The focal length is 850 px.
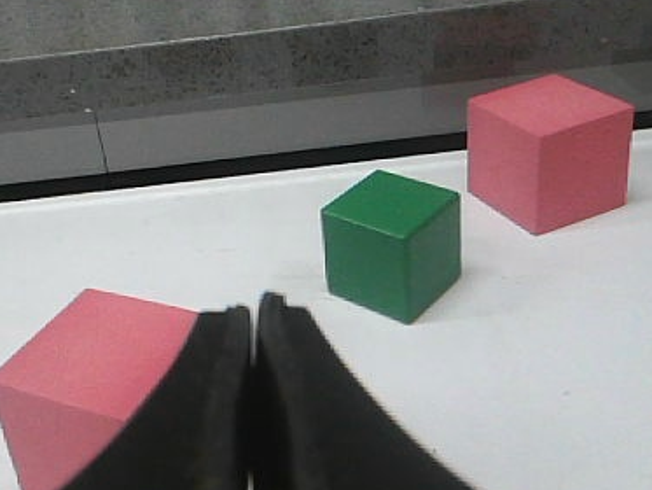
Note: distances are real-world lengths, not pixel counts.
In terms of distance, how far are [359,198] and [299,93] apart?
0.440 ft

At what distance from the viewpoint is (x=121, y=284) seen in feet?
1.521

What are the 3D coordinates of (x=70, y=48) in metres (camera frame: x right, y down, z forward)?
(-0.156, -0.120, 0.506)

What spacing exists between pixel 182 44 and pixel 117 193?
0.111 meters

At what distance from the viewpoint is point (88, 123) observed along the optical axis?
0.529 m

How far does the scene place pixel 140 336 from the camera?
0.320 meters

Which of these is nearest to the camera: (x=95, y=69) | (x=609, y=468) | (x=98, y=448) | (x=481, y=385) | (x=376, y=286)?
(x=98, y=448)

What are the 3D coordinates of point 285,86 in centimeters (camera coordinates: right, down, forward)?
(-2.5, -9.8, 52.5)

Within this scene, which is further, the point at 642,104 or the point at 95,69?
the point at 642,104

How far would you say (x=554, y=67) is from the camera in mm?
536

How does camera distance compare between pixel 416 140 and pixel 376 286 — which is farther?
pixel 416 140

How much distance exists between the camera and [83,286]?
464 millimetres

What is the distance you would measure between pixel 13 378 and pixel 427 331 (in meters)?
0.192

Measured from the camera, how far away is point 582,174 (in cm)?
46.5

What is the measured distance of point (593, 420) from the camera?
36.2 cm

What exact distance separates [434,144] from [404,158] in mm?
22

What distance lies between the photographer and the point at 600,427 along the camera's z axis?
0.359m

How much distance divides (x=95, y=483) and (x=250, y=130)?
19.00 inches

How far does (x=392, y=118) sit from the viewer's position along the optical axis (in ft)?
1.801

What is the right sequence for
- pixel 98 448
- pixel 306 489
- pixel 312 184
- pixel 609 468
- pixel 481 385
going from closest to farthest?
pixel 306 489 → pixel 98 448 → pixel 609 468 → pixel 481 385 → pixel 312 184

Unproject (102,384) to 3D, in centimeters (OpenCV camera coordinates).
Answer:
(-7.8, 4.8, 29.9)

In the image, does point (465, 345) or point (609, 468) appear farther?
point (465, 345)

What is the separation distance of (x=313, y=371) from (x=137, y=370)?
21.6 centimetres
